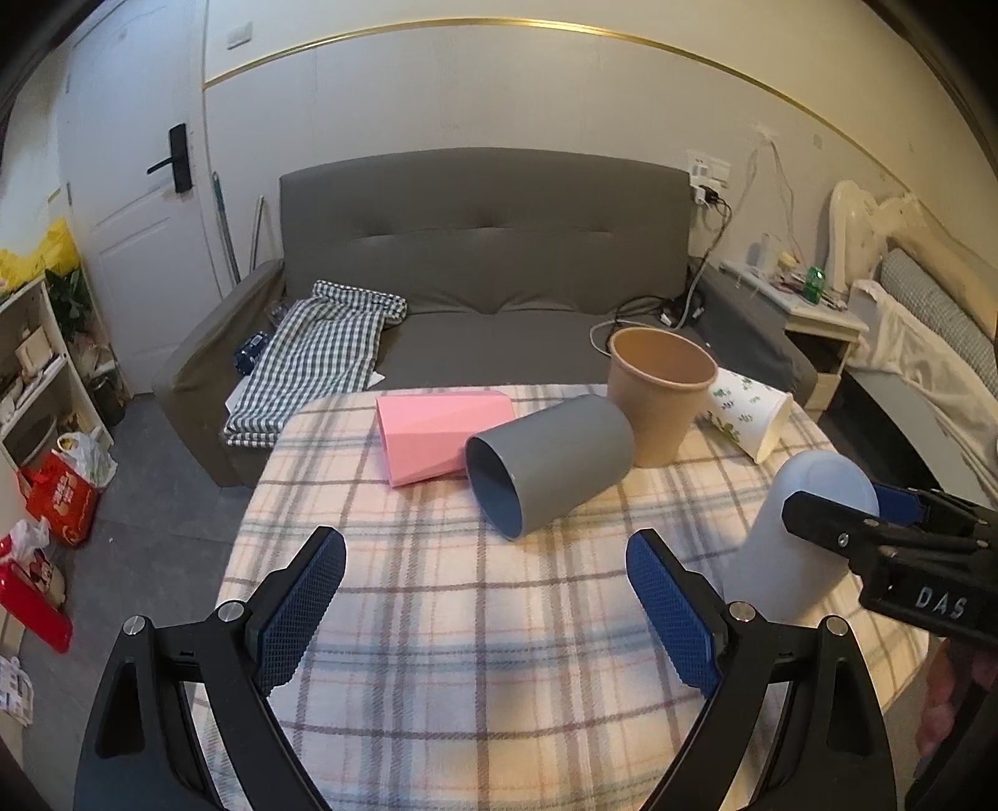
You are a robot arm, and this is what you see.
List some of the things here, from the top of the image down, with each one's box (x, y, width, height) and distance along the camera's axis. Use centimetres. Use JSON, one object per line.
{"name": "gray sofa", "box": [153, 148, 663, 338], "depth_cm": 94.9}
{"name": "checkered cloth", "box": [223, 280, 184, 168], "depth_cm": 77.9}
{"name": "brown paper cup", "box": [607, 328, 111, 139], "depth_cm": 24.0}
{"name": "white floral paper cup", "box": [706, 369, 86, 95], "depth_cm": 27.4}
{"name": "checkered cloth", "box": [218, 392, 709, 419], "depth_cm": 18.4}
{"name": "gray cup", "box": [465, 395, 169, 144], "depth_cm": 21.1}

